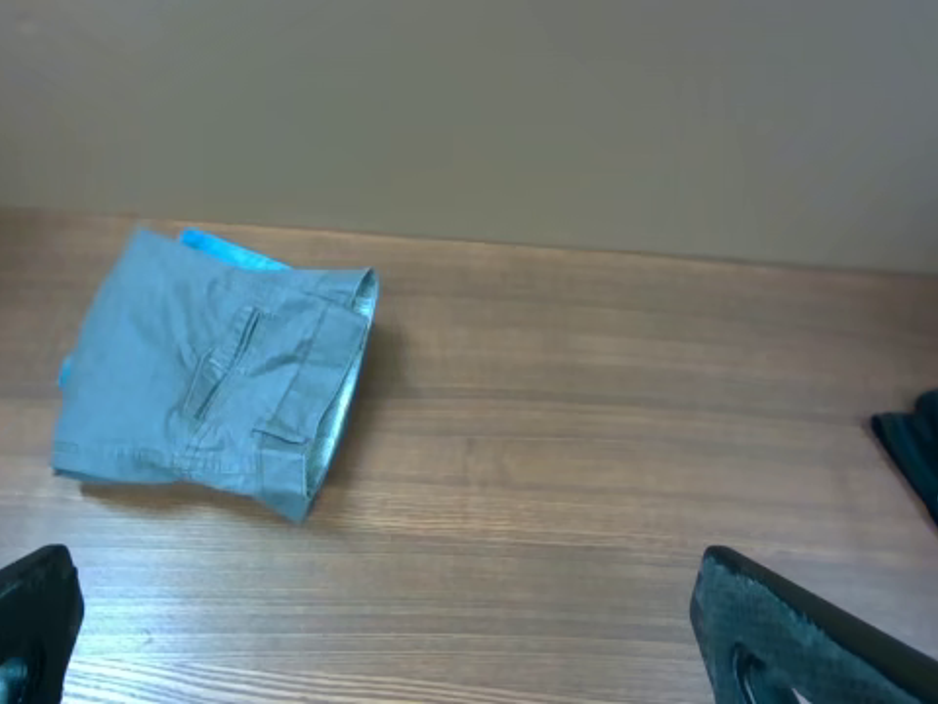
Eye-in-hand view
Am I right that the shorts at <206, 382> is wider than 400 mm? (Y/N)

N

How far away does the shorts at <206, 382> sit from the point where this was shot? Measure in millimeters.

About 563 mm.

